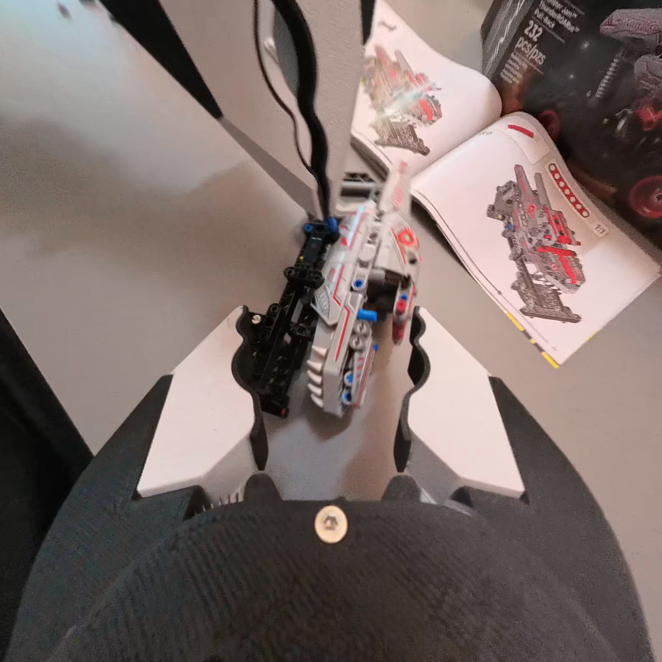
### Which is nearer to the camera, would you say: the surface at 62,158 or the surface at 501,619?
surface at 501,619

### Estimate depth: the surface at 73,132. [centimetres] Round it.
24

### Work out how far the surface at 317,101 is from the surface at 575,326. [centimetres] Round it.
24

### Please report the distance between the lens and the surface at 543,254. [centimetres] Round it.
23

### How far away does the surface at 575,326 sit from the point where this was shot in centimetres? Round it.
22

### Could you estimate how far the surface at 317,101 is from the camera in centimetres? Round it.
10

